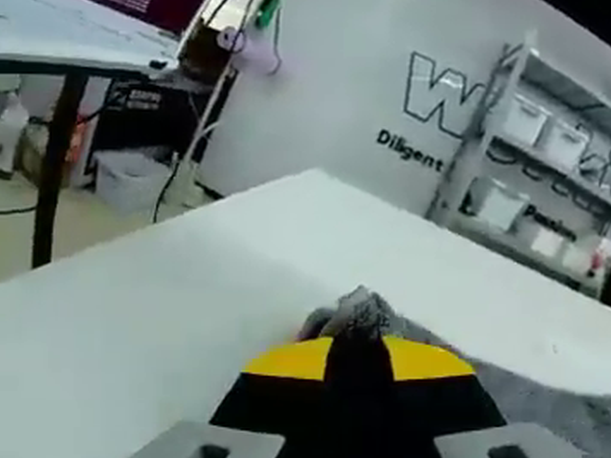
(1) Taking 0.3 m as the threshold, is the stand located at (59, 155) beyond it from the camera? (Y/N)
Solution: Y.
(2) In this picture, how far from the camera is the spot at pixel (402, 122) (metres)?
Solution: 2.49
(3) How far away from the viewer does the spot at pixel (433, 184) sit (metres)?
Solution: 2.55
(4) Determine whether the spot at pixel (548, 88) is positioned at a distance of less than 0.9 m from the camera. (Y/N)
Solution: N.
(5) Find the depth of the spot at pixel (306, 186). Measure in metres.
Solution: 0.73
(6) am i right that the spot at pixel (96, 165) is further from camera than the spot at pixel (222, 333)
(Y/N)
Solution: Y.
